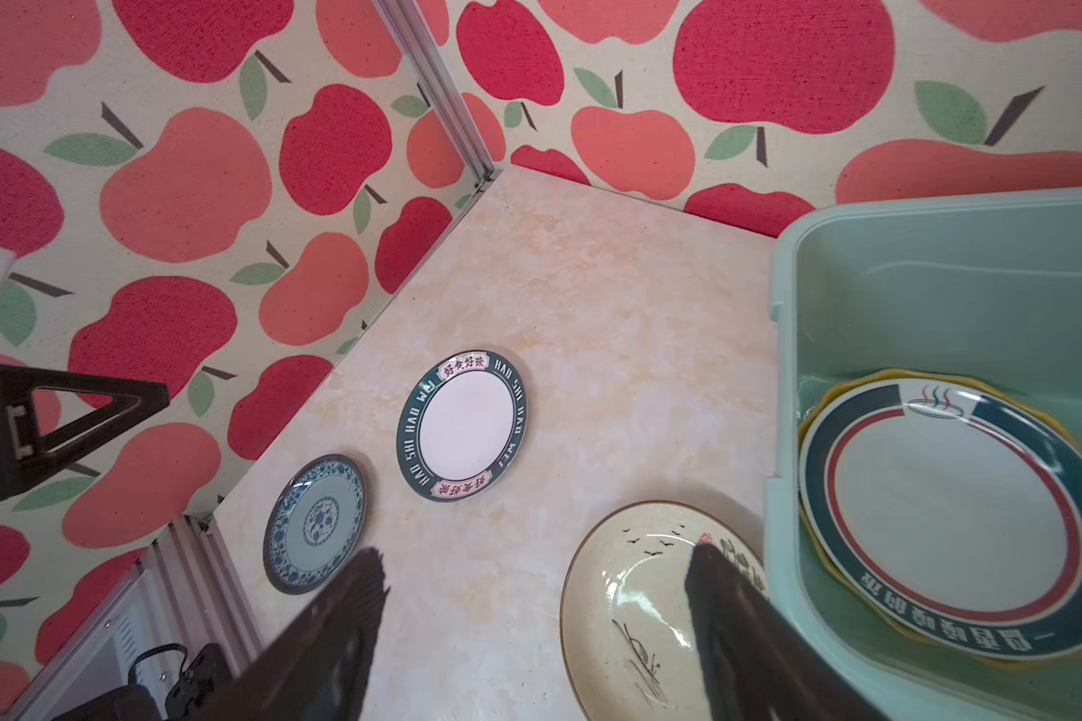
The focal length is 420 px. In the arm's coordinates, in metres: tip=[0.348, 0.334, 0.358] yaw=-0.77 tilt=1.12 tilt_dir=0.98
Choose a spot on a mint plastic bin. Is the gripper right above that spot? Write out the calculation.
Mint plastic bin: pixel (979, 287)
Going straight down, the gripper lands at: (668, 625)
Gap right in the image ≈ 0.249 m
Gap up in the image ≈ 0.169 m
Image right, in the arm's axes = (cos(yaw), sin(yaw)) = (cos(-0.77), sin(-0.77)) = (0.718, -0.696)
Image up, in the arm's axes = (-sin(yaw), cos(yaw)) = (0.696, 0.718)
Move = gap right × image right + gap up × image up = 0.249 × (0.718, -0.696) + 0.169 × (0.696, 0.718) = (0.296, -0.052) m
New position = tip + move = (0.348, 0.334) + (0.296, -0.052) = (0.644, 0.282) m
Length of the move = √(0.296² + (-0.052)²) = 0.301 m
Lined up (within 0.02 m)? 0.301 ≥ 0.02, so no
